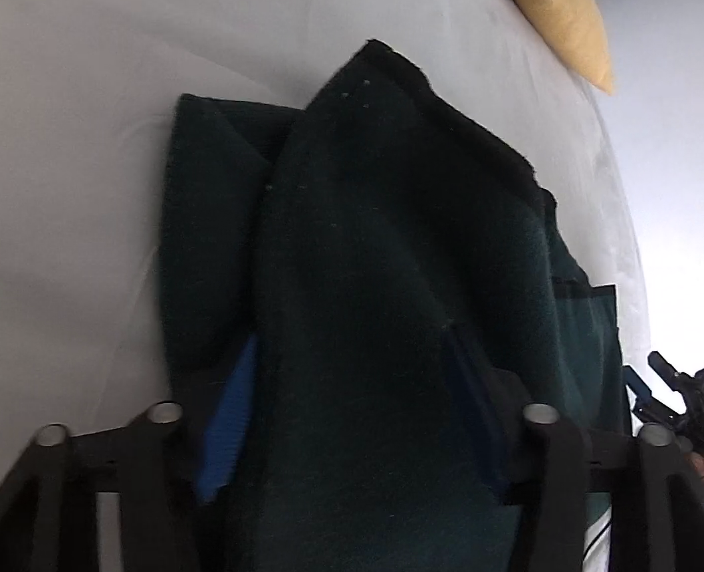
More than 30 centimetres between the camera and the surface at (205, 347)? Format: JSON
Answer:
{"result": false}
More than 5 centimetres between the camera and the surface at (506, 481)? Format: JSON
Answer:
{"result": true}
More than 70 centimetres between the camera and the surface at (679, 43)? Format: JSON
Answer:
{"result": true}
